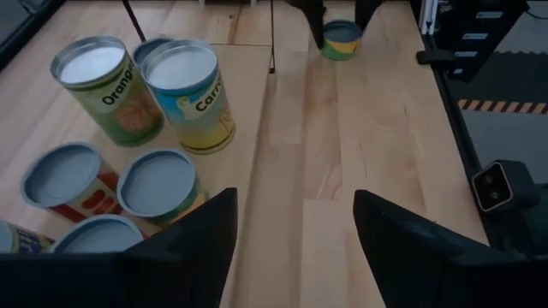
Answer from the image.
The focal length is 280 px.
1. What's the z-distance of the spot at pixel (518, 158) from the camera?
Estimated at 53.1 in.
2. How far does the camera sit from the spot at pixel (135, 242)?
Estimated at 6.9 in.
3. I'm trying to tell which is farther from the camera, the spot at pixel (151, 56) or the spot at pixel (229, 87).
The spot at pixel (229, 87) lies farther out.
